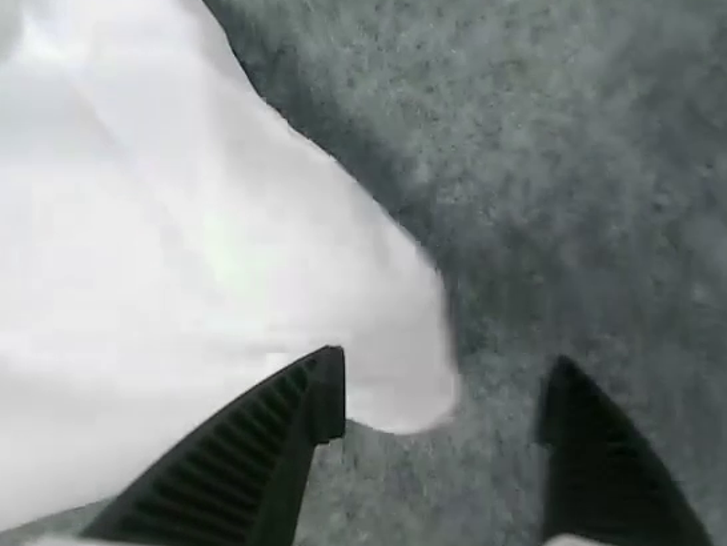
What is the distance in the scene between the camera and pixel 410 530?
0.202 metres

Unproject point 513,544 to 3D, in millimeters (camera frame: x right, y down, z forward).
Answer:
(51, 93, 206)

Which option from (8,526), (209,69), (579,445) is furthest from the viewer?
(8,526)

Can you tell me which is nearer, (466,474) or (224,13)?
(224,13)

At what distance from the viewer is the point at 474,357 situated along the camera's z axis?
0.192 metres

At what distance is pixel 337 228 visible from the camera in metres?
0.167

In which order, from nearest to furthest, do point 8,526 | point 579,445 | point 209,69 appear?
1. point 579,445
2. point 209,69
3. point 8,526

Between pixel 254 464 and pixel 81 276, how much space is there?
0.103 meters

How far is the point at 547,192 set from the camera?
18.2 centimetres

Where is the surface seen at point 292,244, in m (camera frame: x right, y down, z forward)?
(-0.020, -0.008, 0.167)

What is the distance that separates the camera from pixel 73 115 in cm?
16.7

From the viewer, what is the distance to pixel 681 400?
0.200 metres

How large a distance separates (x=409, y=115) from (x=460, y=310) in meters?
0.062

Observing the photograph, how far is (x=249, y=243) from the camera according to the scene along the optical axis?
0.548 feet

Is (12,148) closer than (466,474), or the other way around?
(12,148)

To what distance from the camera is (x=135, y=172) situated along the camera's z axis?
0.551 ft

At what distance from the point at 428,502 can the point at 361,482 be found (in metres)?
0.024

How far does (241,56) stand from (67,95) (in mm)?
48

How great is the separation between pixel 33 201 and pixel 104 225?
0.019m

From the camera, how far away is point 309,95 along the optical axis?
0.561 ft

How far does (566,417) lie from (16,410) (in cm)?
15.2

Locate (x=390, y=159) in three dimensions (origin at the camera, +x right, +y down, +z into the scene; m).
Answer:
(0.008, -0.034, 0.176)

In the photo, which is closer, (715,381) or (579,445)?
(579,445)
